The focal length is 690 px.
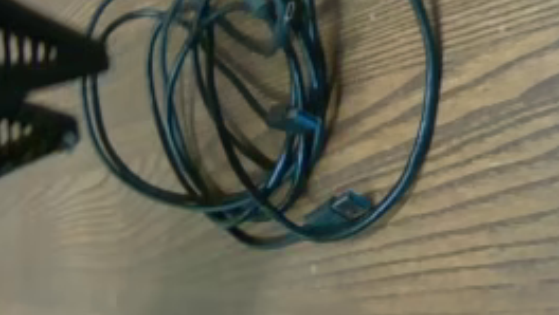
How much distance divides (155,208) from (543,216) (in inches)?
12.45

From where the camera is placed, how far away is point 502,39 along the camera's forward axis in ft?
0.80

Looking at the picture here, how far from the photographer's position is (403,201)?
289 millimetres

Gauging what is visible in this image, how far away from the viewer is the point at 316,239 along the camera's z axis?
331 mm

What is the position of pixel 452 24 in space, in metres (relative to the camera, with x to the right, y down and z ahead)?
(0.069, -0.053, 0.265)

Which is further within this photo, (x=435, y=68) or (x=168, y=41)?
(x=168, y=41)

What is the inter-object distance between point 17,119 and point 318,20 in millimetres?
143

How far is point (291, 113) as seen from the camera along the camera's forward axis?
323mm

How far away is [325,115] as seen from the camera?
33.0cm

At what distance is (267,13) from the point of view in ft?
1.16

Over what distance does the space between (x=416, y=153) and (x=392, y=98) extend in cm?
2.9

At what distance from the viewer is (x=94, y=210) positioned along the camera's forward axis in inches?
23.41

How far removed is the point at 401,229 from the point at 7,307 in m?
0.66

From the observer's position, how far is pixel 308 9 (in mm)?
335

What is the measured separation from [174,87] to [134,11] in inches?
3.67

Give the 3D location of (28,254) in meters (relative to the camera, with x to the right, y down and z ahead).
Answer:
(-0.261, 0.101, 0.757)

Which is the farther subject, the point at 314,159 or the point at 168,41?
the point at 168,41

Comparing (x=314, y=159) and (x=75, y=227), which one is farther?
(x=75, y=227)

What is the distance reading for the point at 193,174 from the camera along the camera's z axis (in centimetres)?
44.1

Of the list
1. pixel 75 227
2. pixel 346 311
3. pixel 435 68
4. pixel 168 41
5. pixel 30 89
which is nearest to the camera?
pixel 30 89

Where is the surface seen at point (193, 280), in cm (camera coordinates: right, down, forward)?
(-5.2, 7.7, 44.4)

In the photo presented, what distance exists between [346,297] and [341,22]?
0.13 m

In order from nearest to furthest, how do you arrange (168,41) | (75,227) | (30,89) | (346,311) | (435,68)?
(30,89), (435,68), (346,311), (168,41), (75,227)
